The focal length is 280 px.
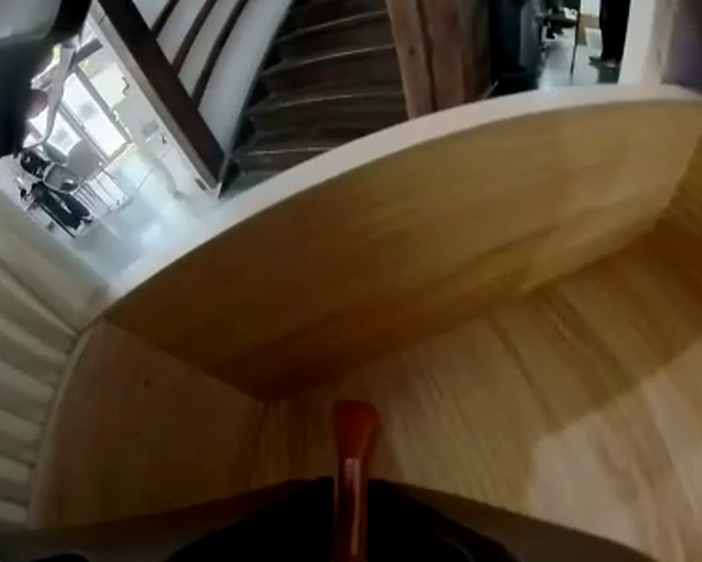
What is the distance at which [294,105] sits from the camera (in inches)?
55.54

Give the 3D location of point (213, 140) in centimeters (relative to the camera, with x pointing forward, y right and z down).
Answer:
(150.9, -77.2, -82.6)

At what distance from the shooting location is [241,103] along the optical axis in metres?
1.595

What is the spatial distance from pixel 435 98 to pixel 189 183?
1865mm

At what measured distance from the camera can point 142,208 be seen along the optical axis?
208.6cm

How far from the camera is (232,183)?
1.666 metres

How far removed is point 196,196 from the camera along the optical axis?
1810 millimetres

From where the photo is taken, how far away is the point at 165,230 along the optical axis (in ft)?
5.713

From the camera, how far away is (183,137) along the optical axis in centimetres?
137.4

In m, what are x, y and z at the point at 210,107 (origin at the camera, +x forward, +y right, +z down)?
(1.458, -0.787, -1.019)

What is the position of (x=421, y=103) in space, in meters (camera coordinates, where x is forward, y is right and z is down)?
(0.752, 0.191, -0.508)

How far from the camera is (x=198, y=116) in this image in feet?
4.576

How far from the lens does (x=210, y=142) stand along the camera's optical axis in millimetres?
1494
